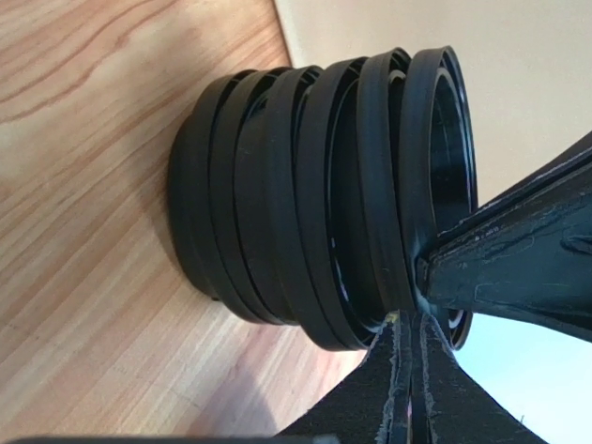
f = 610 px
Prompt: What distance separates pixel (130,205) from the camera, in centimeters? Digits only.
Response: 19.3

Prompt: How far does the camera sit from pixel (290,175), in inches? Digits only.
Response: 6.7

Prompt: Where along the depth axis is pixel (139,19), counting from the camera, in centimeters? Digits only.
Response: 20.3

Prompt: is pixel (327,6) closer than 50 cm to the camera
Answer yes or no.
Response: Yes

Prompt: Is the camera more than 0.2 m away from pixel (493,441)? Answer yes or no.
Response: No

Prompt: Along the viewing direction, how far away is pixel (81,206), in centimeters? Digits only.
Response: 17.6

